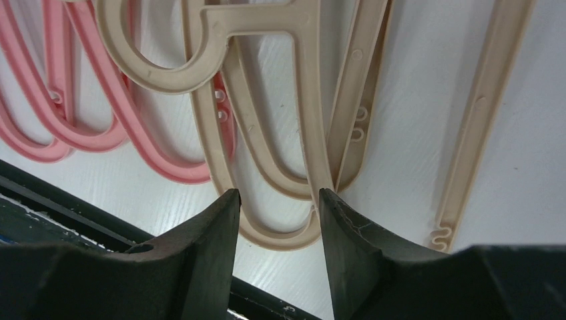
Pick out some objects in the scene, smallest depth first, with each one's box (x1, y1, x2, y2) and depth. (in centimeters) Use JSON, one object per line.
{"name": "beige plastic hanger", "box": [95, 0, 332, 250], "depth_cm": 15.2}
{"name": "beige plastic hanger", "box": [429, 0, 535, 252], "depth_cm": 15.6}

